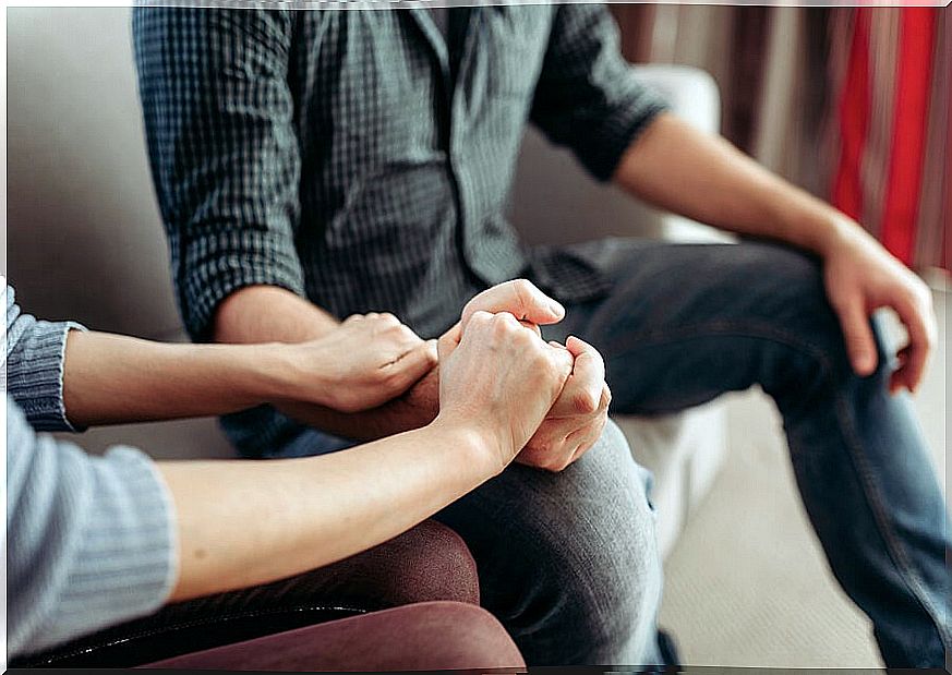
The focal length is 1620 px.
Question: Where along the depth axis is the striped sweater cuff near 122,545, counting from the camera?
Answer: 1.02 meters.

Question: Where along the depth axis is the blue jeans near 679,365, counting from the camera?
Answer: 1.72 meters.

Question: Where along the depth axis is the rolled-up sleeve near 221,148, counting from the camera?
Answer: 1.49 meters.

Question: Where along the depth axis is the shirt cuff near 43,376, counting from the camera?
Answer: 1.35 meters.

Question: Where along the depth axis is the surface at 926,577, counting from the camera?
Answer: 1.58 meters.

